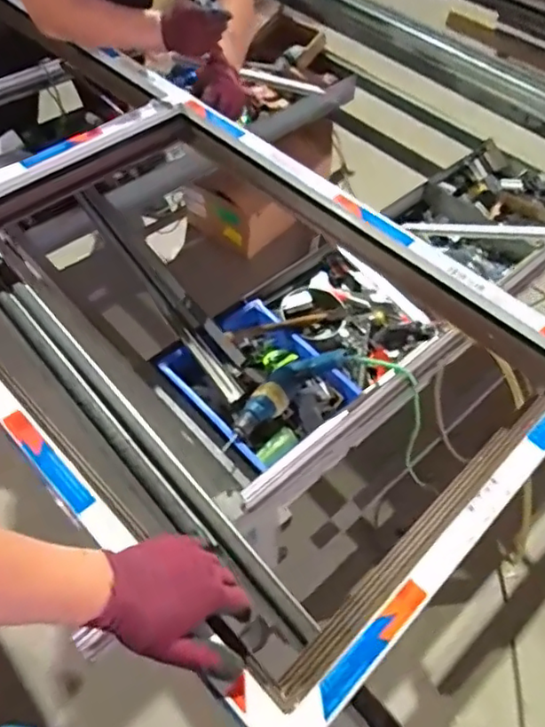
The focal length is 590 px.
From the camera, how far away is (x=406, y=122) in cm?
206.8

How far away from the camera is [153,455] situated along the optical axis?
2.871 ft

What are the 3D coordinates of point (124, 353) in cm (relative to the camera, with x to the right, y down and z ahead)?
(-31.5, -2.6, 125.9)

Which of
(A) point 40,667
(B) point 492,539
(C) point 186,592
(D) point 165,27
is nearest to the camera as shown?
(C) point 186,592

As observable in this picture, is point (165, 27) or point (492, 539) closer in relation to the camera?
point (165, 27)

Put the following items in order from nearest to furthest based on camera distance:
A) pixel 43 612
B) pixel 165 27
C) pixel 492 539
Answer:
1. pixel 43 612
2. pixel 165 27
3. pixel 492 539

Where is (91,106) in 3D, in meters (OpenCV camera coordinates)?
(-0.559, -0.799, 1.797)

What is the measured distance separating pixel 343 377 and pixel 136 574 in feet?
2.376

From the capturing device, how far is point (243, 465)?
3.685 feet

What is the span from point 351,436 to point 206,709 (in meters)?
0.753

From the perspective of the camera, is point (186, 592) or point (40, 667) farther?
point (40, 667)

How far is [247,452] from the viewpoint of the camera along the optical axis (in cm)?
111.3

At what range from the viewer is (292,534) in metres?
1.474

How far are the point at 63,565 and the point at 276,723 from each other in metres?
0.233

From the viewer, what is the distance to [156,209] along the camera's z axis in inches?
87.85

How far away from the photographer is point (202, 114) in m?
1.074

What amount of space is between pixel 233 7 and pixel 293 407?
90.4cm

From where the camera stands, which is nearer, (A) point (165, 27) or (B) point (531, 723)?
(A) point (165, 27)

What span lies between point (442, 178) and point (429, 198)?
121mm

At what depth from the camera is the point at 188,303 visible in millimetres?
1229

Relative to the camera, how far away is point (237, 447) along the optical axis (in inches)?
43.86

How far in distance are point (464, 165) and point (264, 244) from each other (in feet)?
2.544

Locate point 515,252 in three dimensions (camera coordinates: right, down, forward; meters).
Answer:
(0.608, -0.284, 1.462)
